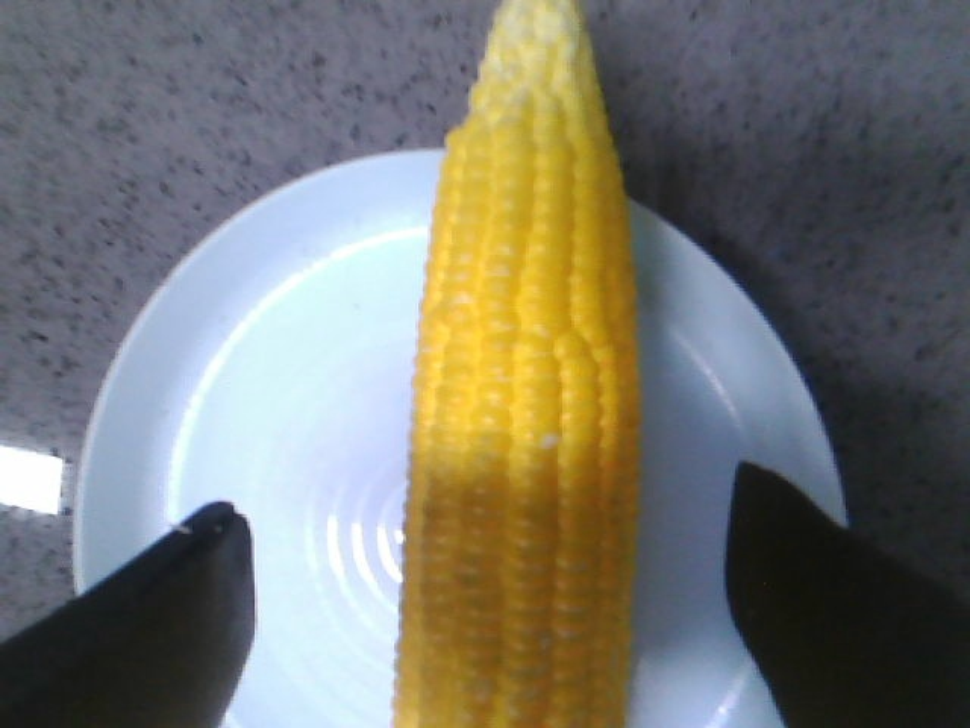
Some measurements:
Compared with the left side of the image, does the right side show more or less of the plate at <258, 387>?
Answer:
less
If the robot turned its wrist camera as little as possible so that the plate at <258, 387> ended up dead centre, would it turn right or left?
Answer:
left
